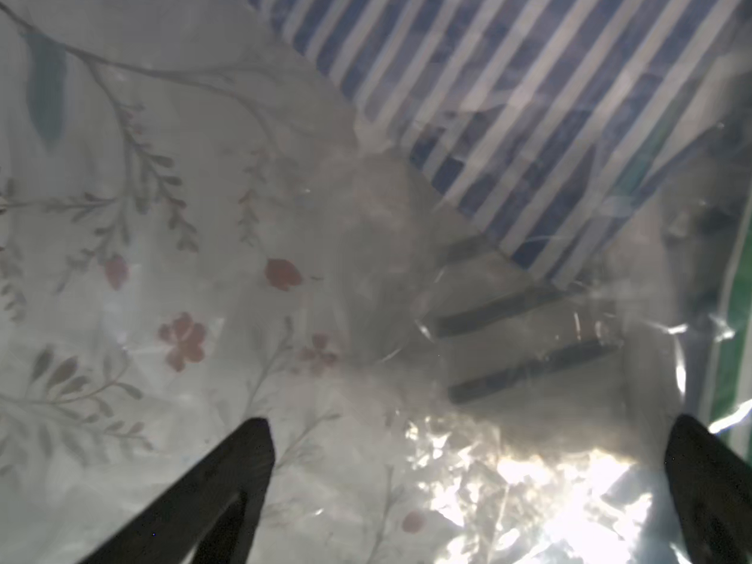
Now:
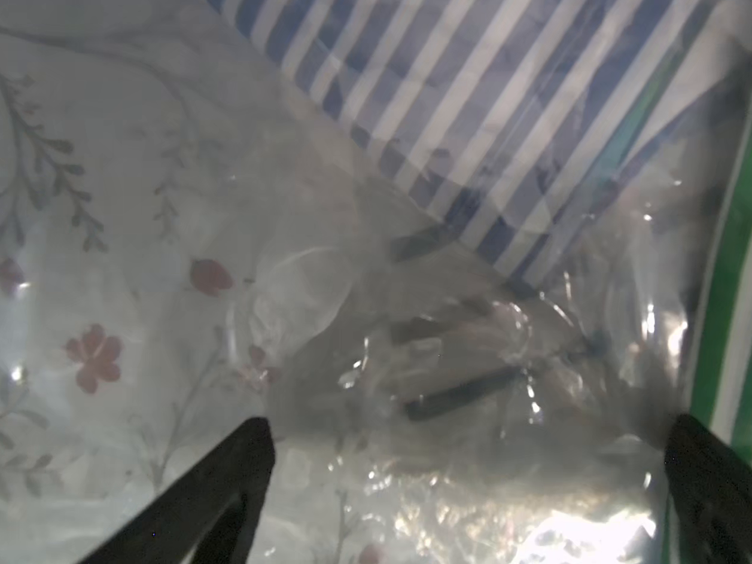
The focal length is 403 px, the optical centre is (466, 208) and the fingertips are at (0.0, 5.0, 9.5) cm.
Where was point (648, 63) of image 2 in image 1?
[662, 102]
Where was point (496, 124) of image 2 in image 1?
[534, 149]
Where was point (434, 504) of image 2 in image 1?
[471, 478]
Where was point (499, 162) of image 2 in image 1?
[535, 182]
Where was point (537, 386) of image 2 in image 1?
[565, 377]
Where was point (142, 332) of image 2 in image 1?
[224, 320]
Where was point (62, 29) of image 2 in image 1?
[170, 65]
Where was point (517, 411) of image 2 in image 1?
[547, 398]
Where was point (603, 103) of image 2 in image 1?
[623, 135]
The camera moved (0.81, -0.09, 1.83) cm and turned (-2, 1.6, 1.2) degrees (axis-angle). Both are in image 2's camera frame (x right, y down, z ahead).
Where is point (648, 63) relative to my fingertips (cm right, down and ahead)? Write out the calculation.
Same point in image 1: (662, 102)
Lens distortion: small
Without the rotation = (662, 102) rotated by (2, -1.6, -1.2) degrees = (648, 84)
Shift in y = 84 - 63 = 21 px
Pixels from centre = 84 - 208 = -124 px
Depth = (focal length × move down - pixels from centre × move ahead) / shift = (403 × (-0.09) - (-124) × 1.83) / 21 = (-36.27 - (-226.92)) / 21 = 190.65 / 21 = 9.1 cm
Right of the camera ≈ 4.1 cm
Down from the camera ≈ -3.1 cm
Offset = (right, down, depth) - fingertips = (4.1, -3.1, 9.1) - (0.0, 5.0, 9.5) = (4.1, -8.1, -0.4) cm
Is that point where the fingertips would close? no
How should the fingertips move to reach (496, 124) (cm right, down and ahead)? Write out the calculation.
Same point in image 1: (534, 149)
Lens distortion: small
Without the rotation = (534, 149) rotated by (2, -1.6, -1.2) degrees = (521, 134)
Shift in x = 521 - 496 = 25 px
Pixels from centre = 521 - 466 = 55 px
Depth = (focal length × move right - pixels from centre × move ahead) / shift = (403 × 0.81 - 55 × 1.83) / 25 = (326.43 - 100.65) / 25 = 225.78 / 25 = 9.0 cm
Right of the camera = (x - centre x) × depth / focal length = (496 - 466) × 9.0 / 403 = 0.7 cm
Down from the camera = (y - centre y) × depth / focal length = (124 - 208) × 9.0 / 403 = -1.9 cm
Offset = (right, down, depth) - fingertips = (0.7, -1.9, 9.0) - (0.0, 5.0, 9.5) = (0.7, -6.9, -0.5) cm
Is that point where the fingertips would close? no
